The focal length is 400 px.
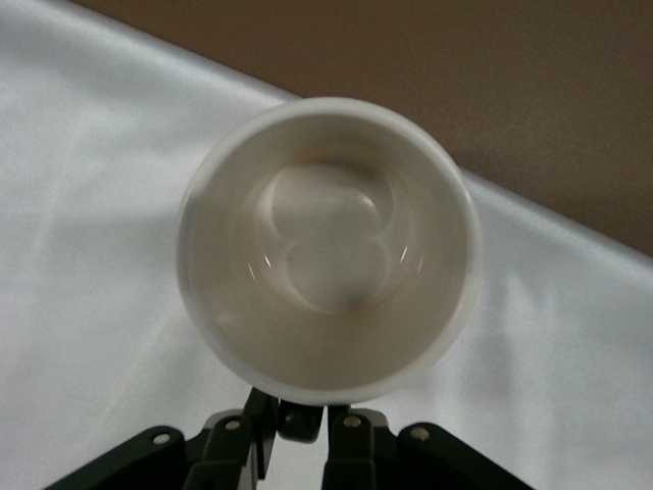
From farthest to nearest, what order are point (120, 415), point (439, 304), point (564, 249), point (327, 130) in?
point (120, 415)
point (564, 249)
point (439, 304)
point (327, 130)

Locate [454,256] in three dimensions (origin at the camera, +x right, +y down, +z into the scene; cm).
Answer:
(5.8, 0.5, 18.4)

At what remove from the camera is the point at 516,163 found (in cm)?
20.0

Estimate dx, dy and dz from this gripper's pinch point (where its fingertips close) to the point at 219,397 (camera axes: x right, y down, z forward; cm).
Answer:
(-5.0, 2.5, 5.6)

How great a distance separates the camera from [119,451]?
0.340 feet

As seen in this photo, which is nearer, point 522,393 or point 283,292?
point 283,292

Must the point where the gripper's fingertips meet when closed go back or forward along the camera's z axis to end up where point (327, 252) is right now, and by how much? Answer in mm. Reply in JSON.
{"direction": "forward", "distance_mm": 19}

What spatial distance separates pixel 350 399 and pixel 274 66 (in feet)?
0.531

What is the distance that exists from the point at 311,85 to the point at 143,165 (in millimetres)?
98

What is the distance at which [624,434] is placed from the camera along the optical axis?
210 mm

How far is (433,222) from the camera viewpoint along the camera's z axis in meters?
0.180

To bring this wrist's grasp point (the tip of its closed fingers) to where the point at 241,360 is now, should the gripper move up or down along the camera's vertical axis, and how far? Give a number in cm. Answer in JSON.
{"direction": "up", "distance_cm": 2.1}

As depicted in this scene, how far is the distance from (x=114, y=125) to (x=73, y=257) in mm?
76

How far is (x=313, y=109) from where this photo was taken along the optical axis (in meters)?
0.149

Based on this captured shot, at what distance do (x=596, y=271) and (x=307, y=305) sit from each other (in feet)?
0.491

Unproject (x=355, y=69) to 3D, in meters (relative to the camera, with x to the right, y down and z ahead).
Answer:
(0.013, -0.089, 0.199)

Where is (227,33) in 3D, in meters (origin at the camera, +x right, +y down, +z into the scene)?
(-0.052, -0.109, 0.199)

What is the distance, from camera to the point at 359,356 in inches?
6.28

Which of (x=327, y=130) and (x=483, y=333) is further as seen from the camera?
(x=483, y=333)

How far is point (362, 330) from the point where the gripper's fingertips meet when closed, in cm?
3.6

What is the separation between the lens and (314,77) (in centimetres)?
20.0

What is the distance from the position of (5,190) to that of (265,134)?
165 millimetres

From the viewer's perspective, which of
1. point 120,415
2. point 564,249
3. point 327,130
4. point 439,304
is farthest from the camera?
point 120,415

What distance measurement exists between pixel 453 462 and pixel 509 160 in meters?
0.155

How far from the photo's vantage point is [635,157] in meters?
0.197

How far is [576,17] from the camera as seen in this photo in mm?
191

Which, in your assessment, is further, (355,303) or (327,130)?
(355,303)
